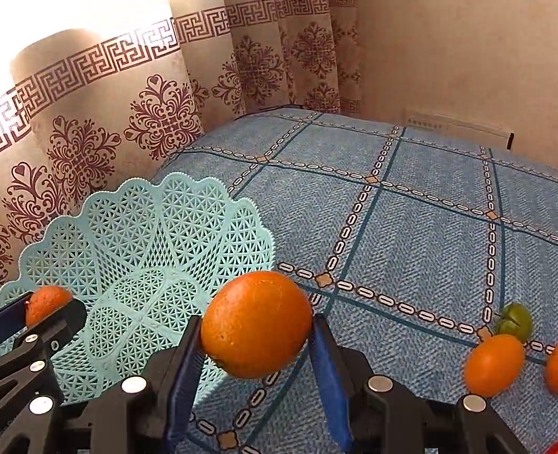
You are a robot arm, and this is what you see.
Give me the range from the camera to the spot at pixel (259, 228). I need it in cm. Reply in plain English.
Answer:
The camera sees the spot at pixel (259, 228) at a depth of 20.6 cm.
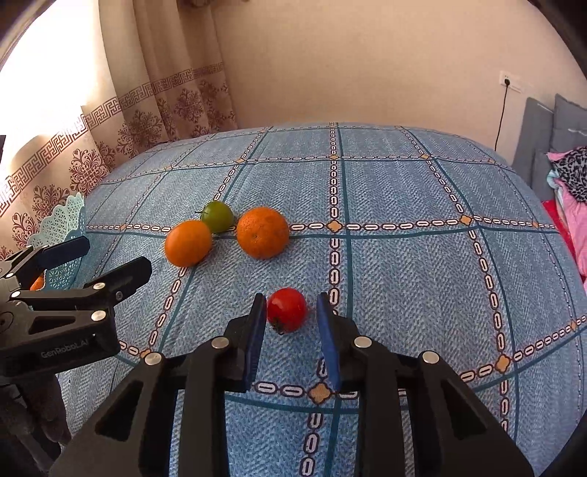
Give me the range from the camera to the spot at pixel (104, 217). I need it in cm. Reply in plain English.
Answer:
The camera sees the spot at pixel (104, 217) at a depth of 25.4 cm.
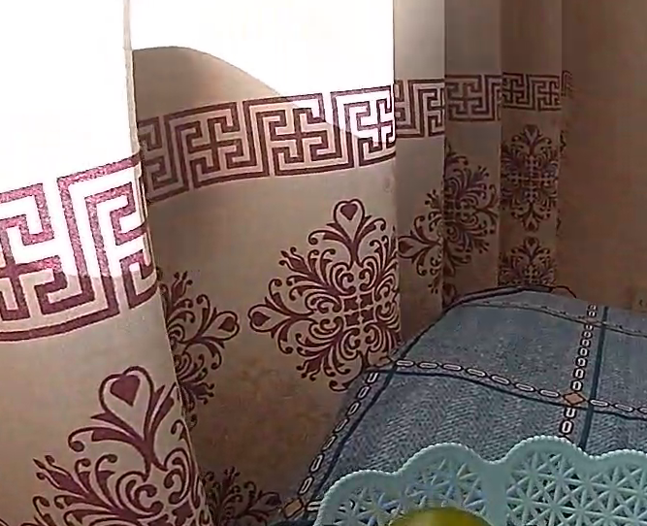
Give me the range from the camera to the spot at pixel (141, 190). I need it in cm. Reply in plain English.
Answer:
The camera sees the spot at pixel (141, 190) at a depth of 19.4 cm.
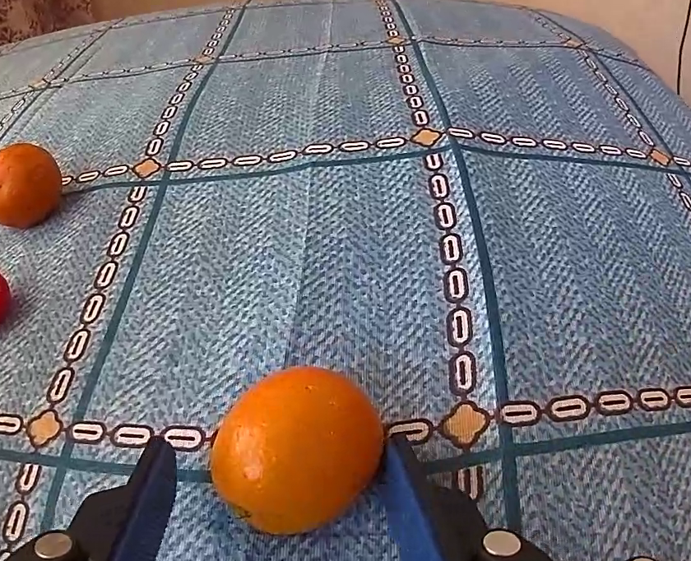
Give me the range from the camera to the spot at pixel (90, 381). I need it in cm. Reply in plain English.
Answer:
The camera sees the spot at pixel (90, 381) at a depth of 14.6 cm.
